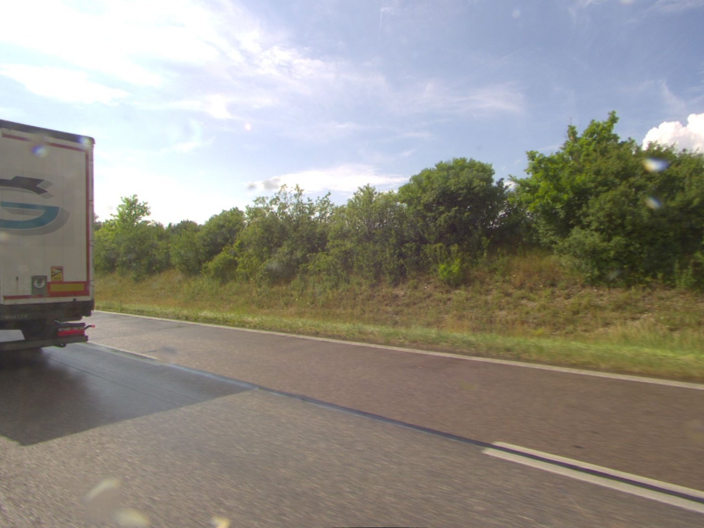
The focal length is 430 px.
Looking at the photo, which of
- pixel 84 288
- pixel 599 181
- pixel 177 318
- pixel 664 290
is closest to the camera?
pixel 84 288

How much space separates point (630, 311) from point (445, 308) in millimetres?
5774

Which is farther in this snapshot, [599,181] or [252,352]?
[599,181]

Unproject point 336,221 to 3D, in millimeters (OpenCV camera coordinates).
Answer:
(-856, -2291, 24490)

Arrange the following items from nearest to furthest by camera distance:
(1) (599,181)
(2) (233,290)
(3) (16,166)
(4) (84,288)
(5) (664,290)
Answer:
(3) (16,166) < (4) (84,288) < (5) (664,290) < (1) (599,181) < (2) (233,290)

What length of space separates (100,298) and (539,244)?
1449 cm

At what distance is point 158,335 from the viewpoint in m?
11.1

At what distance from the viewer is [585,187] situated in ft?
45.4

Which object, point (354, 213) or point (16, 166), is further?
point (354, 213)

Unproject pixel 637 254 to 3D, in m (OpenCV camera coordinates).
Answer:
(8.72, -0.29, 12.70)

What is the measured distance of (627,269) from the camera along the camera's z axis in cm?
1284

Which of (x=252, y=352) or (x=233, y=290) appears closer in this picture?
(x=252, y=352)

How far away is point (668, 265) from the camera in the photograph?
12057mm

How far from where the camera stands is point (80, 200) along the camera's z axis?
7733 mm

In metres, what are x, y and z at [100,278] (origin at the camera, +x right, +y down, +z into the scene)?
(-4.42, 0.25, 7.87)

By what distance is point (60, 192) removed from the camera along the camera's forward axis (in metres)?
7.48

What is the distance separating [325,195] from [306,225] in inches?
134

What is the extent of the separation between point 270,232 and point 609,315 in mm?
20099

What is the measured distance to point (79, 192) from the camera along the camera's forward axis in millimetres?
7720

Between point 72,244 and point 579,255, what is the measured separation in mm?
13842

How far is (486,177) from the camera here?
1813cm

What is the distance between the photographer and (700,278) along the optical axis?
1158cm

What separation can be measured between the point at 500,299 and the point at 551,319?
210 centimetres
